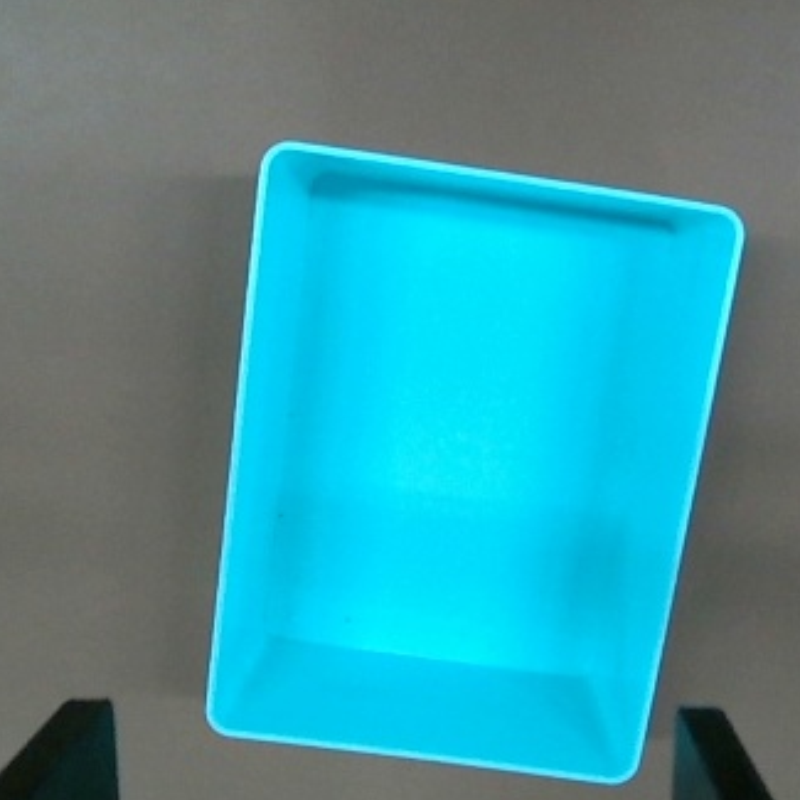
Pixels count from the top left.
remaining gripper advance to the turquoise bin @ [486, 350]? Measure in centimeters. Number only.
41.4
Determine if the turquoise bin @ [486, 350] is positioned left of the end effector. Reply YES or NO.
NO
